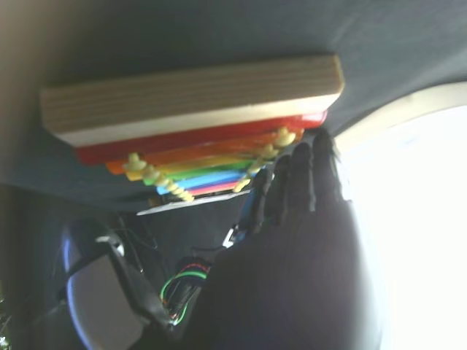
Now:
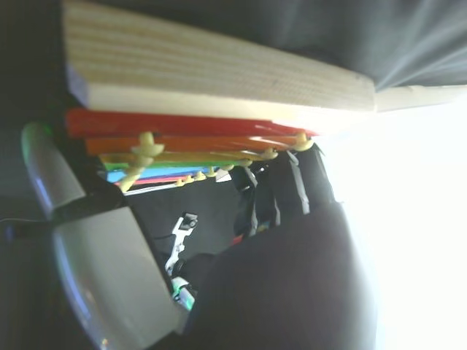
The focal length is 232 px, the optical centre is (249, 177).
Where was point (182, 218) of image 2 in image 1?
[231, 230]
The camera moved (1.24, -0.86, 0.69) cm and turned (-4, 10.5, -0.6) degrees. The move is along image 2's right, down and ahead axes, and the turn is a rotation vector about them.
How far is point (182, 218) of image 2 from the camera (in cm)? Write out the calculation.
In image 1: (231, 230)
Lens distortion: small
Without the rotation = (231, 230) rotated by (4, -10.5, 0.6) degrees = (187, 214)
Shift in x = 187 - 182 = 5 px, too small to triangulate
Depth ≈ 55.7 cm
